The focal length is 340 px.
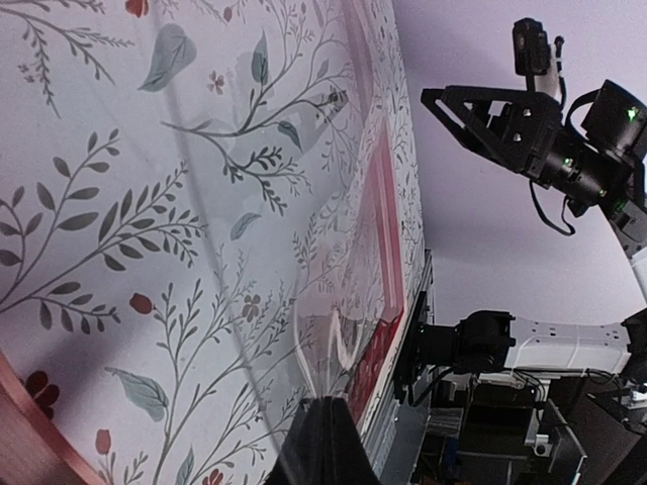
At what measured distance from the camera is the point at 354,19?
27.8cm

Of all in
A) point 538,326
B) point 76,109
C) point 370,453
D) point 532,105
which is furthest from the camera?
point 538,326

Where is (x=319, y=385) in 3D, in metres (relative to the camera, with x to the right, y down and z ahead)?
(0.000, 0.101, 0.221)

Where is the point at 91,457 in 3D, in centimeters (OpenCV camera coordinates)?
(-7.2, 7.0, 7.7)

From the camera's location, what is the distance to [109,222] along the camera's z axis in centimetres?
9.1

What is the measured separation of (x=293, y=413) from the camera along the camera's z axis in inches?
7.45

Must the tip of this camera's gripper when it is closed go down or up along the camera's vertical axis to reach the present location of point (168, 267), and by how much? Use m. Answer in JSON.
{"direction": "up", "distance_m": 0.041}

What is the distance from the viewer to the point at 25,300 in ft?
0.22

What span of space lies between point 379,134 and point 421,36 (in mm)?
287

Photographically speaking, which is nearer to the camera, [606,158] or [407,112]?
[606,158]

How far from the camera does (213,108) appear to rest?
0.13m

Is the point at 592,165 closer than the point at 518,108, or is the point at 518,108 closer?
the point at 518,108

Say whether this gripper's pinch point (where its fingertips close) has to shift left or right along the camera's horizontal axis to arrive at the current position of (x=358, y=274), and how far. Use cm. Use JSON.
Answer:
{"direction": "right", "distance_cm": 3.1}

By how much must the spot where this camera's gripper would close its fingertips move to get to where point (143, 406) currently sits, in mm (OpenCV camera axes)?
(-62, 7, 5)

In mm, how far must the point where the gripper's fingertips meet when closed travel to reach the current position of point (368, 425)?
287

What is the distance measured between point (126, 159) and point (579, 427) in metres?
0.97

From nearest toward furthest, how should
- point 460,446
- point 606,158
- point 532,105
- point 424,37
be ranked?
point 532,105
point 606,158
point 424,37
point 460,446

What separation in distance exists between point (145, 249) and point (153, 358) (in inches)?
1.50

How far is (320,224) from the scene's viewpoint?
0.723ft

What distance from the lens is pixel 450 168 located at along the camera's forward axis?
56.4 centimetres

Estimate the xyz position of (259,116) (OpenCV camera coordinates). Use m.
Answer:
(-0.030, -0.059, 0.158)

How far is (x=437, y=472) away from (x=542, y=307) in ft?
9.62

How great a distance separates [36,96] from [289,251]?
0.14 metres

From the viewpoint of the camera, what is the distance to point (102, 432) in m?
0.08

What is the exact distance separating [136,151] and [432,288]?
66.5 cm

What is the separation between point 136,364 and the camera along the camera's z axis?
9.9cm

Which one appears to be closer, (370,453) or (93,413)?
(93,413)
